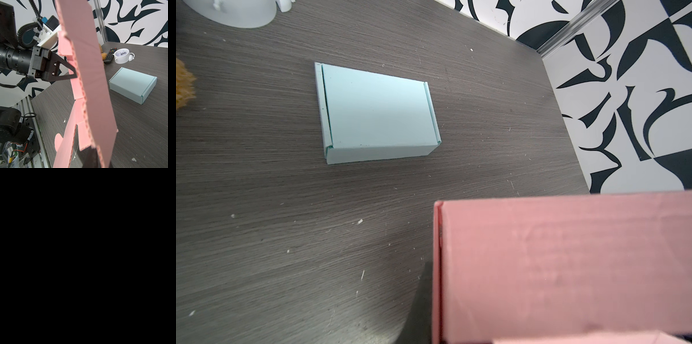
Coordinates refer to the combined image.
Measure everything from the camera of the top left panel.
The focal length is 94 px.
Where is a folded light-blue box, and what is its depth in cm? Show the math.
Location: (133, 84)
Edges: (125, 96), (137, 71)
Span in pixels = sqrt((137 - 125)**2 + (96 - 71)**2) = 28 px
Physical span ~ 11.2 cm
Depth = focal length * physical span / span in pixels = 94 * 11.2 / 28 = 37.6 cm
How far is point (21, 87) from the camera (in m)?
0.601
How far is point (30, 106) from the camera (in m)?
0.546
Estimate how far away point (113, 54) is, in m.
0.570
